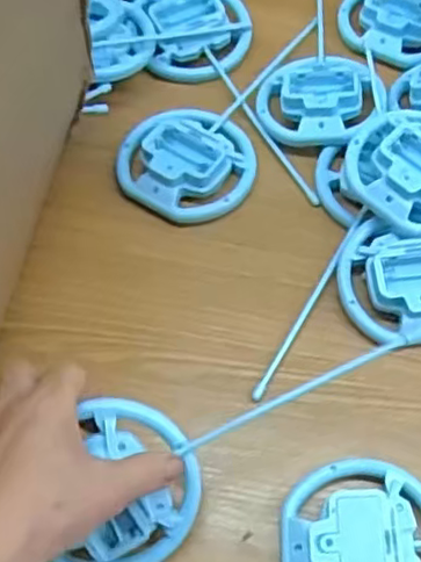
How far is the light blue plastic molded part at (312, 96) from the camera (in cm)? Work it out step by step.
Endpoints: (255, 102), (384, 102)
Actual span: about 10.3 cm
Span in pixels = 384 - 255 = 129 px
Focal length: about 740 px
Depth = focal length * actual span / span in pixels = 740 * 10.3 / 129 = 59.1 cm
